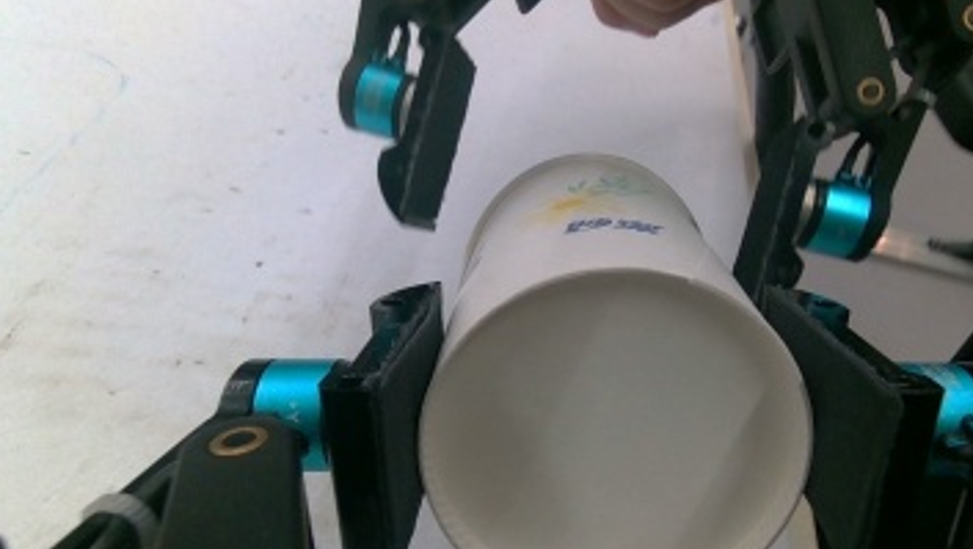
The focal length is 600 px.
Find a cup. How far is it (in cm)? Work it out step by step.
Location: (613, 448)
Opposite edges: (436, 511), (742, 295)
Apparent size = √((742 - 436)² + (511 - 295)²) = 375 px
Actual size ≈ 5.1 cm
Distance = focal length × actual size / apparent size = 600 × 5.1 / 375 = 8.2 cm
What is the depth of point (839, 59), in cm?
11.4
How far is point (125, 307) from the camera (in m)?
0.208
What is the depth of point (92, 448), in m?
0.177
